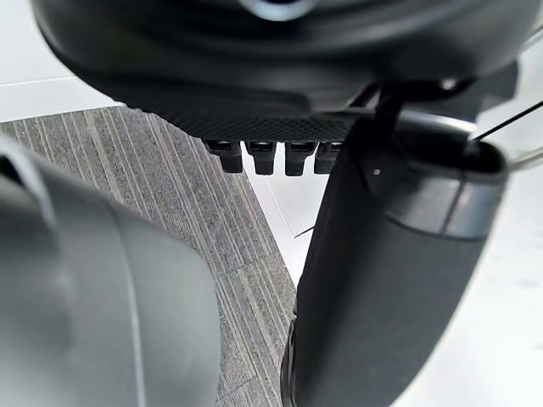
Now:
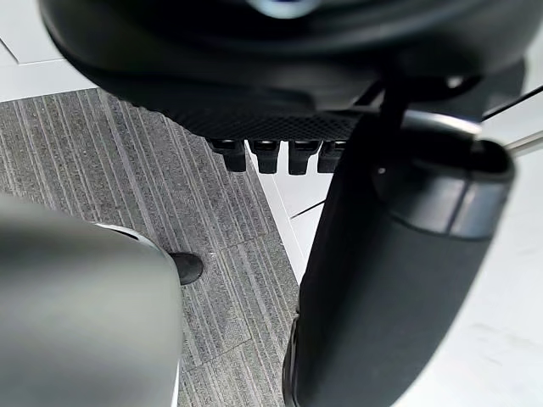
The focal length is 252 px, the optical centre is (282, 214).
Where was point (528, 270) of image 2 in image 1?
out of view
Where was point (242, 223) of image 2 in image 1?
[241, 245]
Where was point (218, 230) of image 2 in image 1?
[215, 254]
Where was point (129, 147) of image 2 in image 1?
[117, 170]
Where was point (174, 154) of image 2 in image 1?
[166, 176]
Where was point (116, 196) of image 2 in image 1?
hidden
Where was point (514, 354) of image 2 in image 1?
out of view
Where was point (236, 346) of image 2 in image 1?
[239, 386]
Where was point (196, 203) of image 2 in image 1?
[191, 226]
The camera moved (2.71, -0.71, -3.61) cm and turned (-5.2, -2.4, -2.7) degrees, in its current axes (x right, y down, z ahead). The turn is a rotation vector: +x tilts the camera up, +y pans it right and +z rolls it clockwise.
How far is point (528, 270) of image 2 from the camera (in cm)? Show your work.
Match in image 1: out of view, so can't triangulate
Depth: about 18.7 cm
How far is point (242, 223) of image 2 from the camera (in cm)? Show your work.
Match in image 1: (241, 245)
Lens distortion: small
Without the rotation = (241, 245) rotated by (5.2, 2.4, 2.7) degrees = (251, 220)
Shift in x = 251 - 242 = 9 px, too small to triangulate
Depth: about 63.4 cm
